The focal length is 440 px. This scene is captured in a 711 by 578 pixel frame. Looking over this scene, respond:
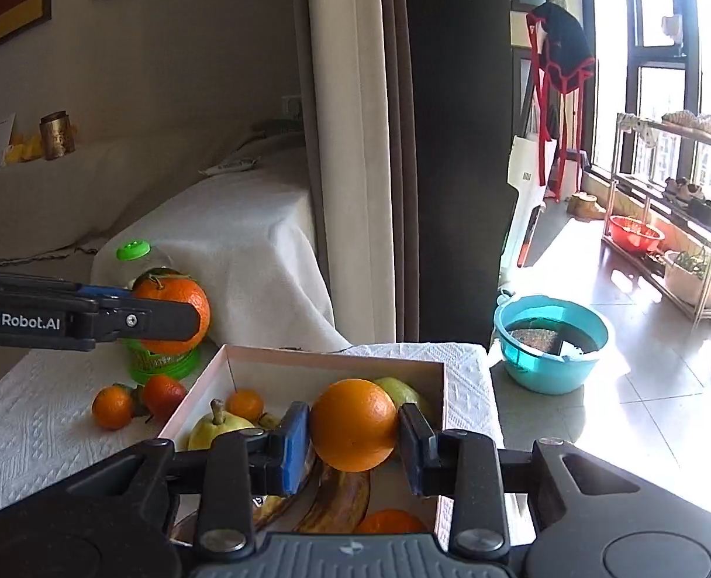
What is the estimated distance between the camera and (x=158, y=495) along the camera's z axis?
6.7 cm

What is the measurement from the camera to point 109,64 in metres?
1.12

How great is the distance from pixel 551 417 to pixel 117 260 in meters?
1.09

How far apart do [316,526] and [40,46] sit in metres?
1.72

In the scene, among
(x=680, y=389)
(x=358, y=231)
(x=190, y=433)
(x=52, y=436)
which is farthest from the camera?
(x=680, y=389)

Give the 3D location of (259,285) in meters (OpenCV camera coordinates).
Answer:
(-0.097, -0.004, 0.435)

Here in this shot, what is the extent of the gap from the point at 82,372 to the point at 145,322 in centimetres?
37.0

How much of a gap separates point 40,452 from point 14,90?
1.57 metres

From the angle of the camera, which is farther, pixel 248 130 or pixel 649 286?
pixel 649 286

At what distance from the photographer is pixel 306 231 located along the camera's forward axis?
0.57 meters

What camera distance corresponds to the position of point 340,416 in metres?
0.13

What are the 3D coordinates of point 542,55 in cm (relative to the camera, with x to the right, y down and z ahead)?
(59.1, -74.5, 114.5)

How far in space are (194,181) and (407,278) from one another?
655 millimetres

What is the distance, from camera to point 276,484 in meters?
0.09

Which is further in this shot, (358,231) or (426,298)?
(426,298)

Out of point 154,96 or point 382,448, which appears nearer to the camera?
point 382,448

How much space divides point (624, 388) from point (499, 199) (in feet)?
2.41

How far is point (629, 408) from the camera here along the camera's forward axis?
106.6 centimetres

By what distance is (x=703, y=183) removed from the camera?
5.200 feet

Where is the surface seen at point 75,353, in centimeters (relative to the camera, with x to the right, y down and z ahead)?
(-36.7, 8.1, 48.1)

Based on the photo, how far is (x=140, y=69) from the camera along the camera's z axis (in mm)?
1126

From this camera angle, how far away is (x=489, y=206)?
97.4 centimetres

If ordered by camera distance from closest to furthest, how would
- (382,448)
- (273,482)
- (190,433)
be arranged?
(273,482) < (382,448) < (190,433)
